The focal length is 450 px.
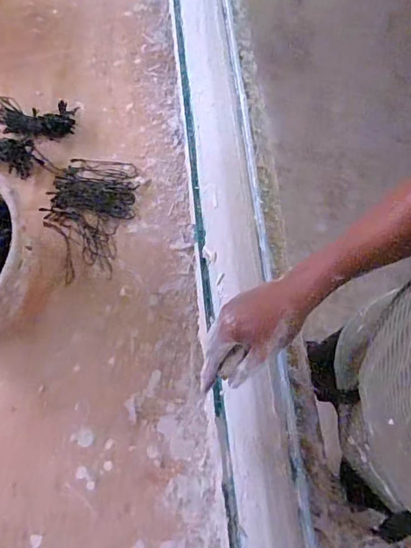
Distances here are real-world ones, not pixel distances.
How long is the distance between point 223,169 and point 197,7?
0.351 m

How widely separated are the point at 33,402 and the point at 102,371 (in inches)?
4.30

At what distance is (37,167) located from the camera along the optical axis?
80.8cm

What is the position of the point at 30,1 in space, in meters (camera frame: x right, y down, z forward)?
(-0.364, -0.571, 0.942)

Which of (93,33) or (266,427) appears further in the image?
(93,33)

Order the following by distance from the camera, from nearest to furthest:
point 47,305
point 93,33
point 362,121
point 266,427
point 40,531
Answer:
point 266,427
point 40,531
point 47,305
point 93,33
point 362,121

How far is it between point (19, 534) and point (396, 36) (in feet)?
6.801

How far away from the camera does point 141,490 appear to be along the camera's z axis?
0.655 m

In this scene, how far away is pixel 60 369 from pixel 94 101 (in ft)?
1.600

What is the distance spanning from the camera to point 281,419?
0.609m

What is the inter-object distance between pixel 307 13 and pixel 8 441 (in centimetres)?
195.6

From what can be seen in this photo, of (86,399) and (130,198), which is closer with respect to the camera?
(86,399)

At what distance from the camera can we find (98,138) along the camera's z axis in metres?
0.820

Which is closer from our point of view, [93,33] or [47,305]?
[47,305]

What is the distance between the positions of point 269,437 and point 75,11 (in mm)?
897

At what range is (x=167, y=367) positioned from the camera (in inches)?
27.51

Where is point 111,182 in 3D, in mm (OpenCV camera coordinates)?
(-162, -162, 793)

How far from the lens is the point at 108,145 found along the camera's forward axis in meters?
0.814

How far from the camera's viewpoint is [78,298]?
0.745m

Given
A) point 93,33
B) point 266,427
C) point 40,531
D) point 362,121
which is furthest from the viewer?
point 362,121

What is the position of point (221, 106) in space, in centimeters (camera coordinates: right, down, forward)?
(2.8, -28.5, 74.4)

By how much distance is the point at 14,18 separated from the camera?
3.064 feet

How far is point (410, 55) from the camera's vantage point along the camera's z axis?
1.737m
